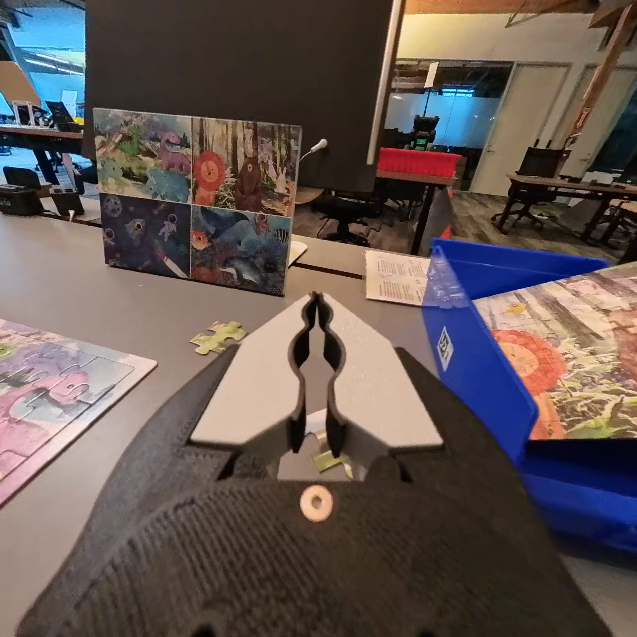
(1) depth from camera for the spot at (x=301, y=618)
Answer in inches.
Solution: 1.5
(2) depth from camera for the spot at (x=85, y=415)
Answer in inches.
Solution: 8.5
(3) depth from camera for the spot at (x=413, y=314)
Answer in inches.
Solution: 15.2
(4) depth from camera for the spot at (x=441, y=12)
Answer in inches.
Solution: 184.3
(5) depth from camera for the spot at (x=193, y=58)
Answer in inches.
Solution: 14.6
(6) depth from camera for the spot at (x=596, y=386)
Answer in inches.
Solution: 8.5
